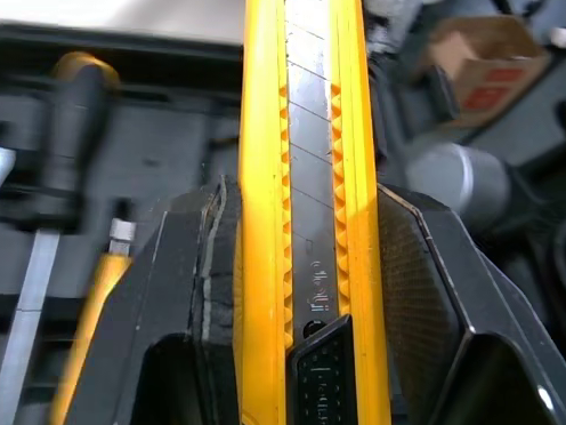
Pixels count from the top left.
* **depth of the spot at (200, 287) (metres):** 0.061
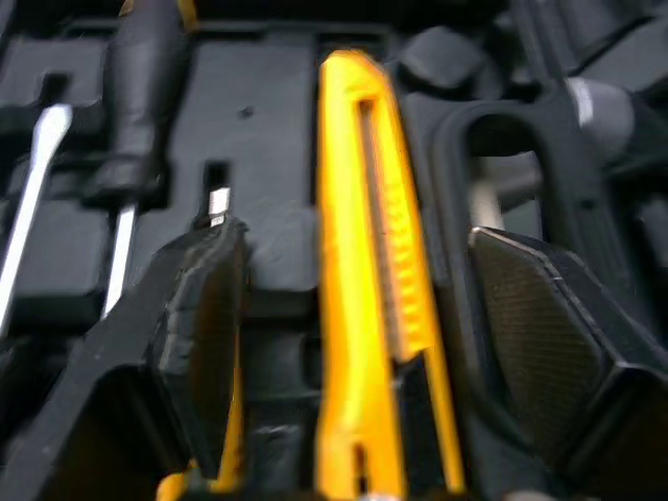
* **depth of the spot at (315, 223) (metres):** 0.114
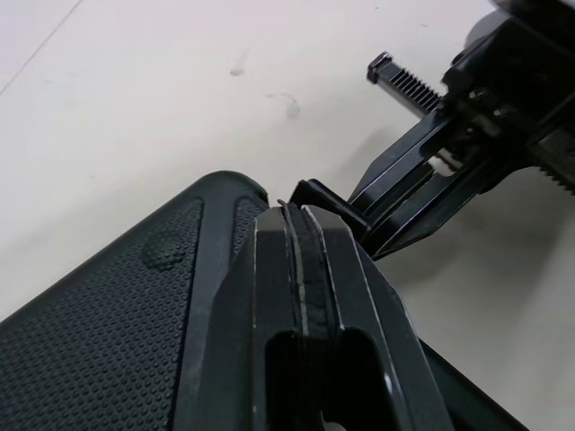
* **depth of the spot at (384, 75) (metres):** 0.165
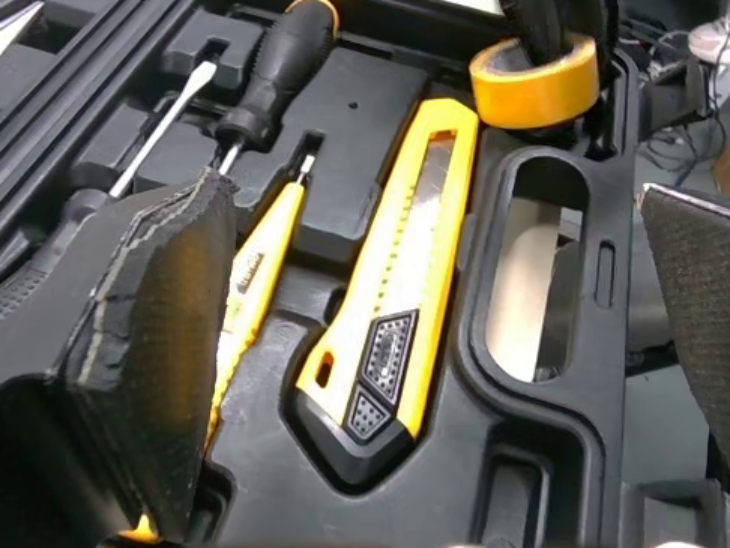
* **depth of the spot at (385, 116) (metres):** 0.214
